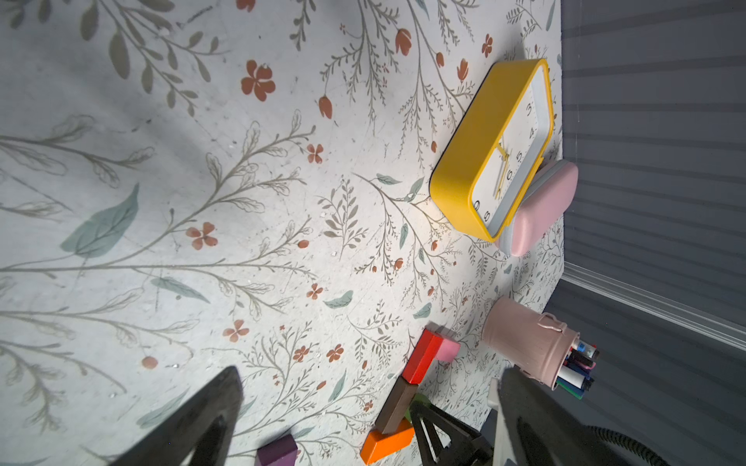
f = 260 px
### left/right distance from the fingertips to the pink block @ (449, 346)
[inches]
Estimate: 4.0 in right.

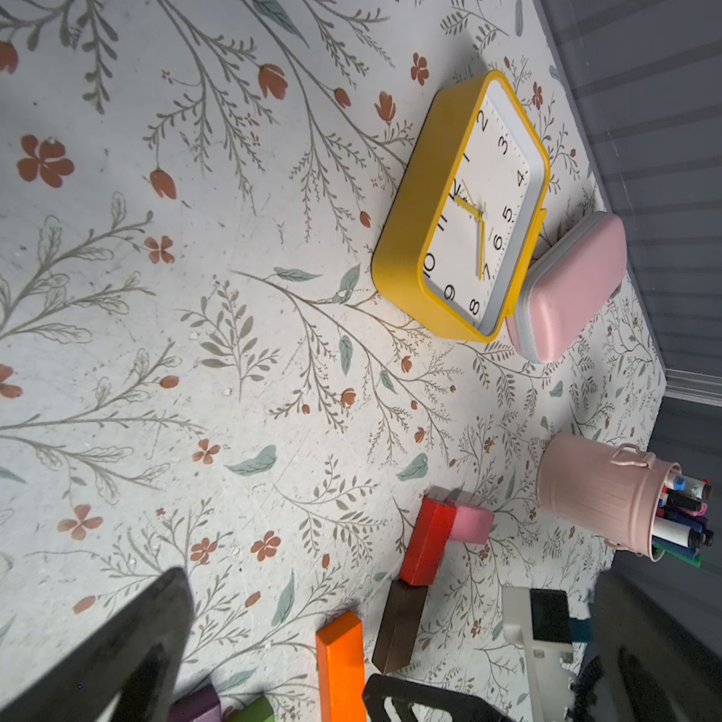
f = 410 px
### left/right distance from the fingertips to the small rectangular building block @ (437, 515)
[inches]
Estimate: 1.3 in right.

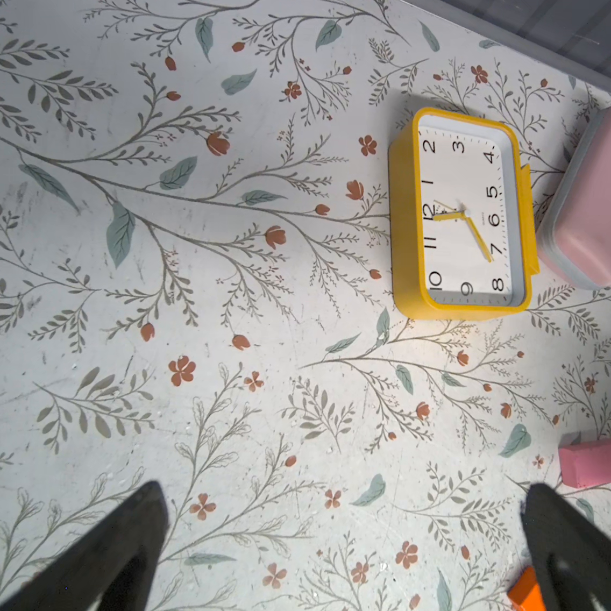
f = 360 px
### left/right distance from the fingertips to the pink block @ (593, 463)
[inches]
Estimate: 8.0 in right.

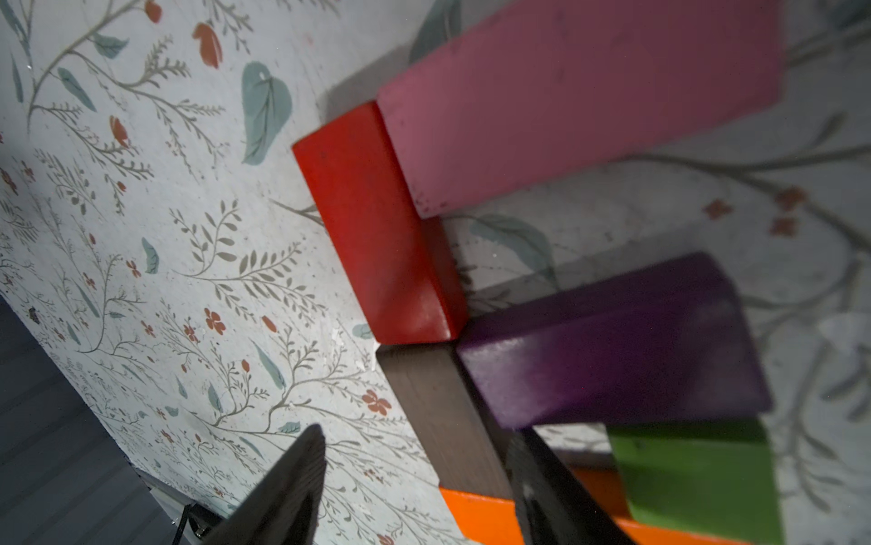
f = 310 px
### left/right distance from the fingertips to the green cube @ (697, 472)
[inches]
Estimate: 2.5 in right.

